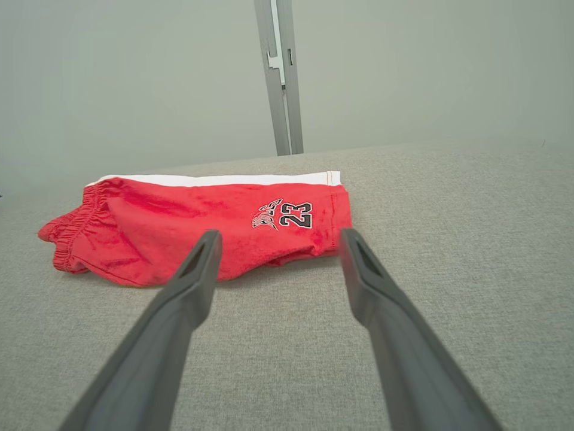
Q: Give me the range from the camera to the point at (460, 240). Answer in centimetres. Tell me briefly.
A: Along the camera's viewing axis, the point at (460, 240) is 28.1 centimetres out.
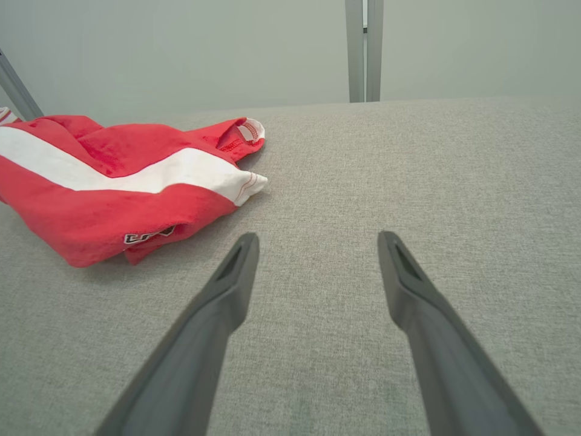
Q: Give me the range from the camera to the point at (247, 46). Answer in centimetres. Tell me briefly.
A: Along the camera's viewing axis, the point at (247, 46) is 70.7 centimetres out.
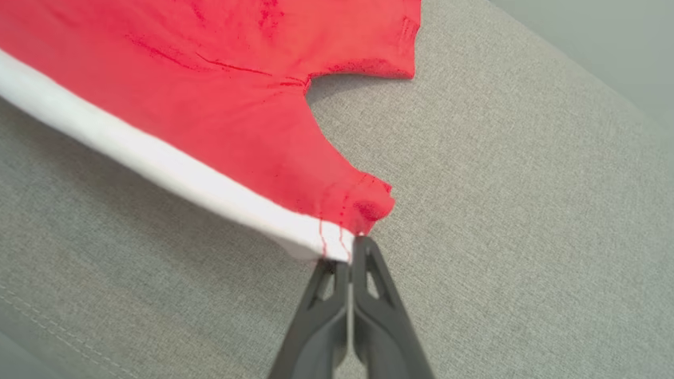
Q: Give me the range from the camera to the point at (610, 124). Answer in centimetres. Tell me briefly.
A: Along the camera's viewing axis, the point at (610, 124) is 41.3 centimetres out.
